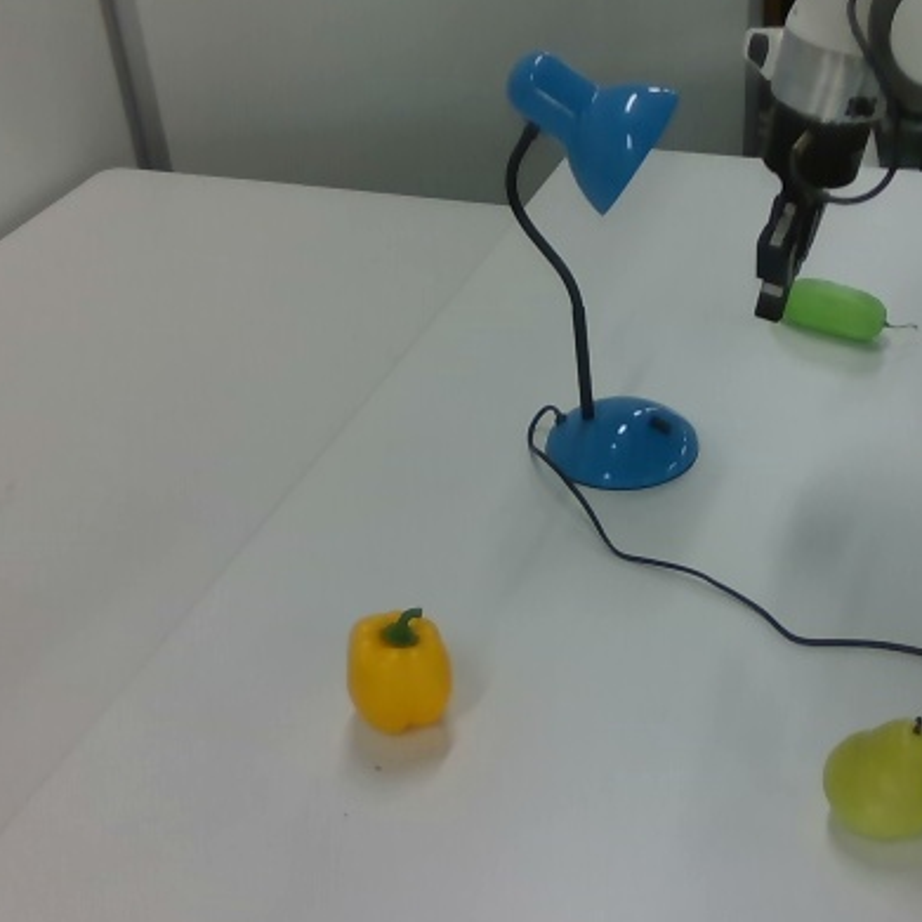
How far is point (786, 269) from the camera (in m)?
1.113
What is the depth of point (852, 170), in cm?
108.4
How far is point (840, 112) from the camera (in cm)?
103.9
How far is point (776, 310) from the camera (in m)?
1.169
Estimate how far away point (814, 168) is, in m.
1.072
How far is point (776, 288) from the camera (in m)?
1.163
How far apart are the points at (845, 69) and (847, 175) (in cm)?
8.8
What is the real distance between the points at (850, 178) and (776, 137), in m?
0.063
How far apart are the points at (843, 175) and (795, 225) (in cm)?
5.0
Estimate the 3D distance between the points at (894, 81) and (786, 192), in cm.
16.5
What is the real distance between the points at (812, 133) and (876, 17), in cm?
16.0
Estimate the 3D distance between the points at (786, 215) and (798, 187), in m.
0.023
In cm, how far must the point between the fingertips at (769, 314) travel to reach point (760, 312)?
1.4
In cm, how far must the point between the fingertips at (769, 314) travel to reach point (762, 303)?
2.1
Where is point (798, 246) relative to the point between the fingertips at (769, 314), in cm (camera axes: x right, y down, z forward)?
1.5, -4.6, -5.1
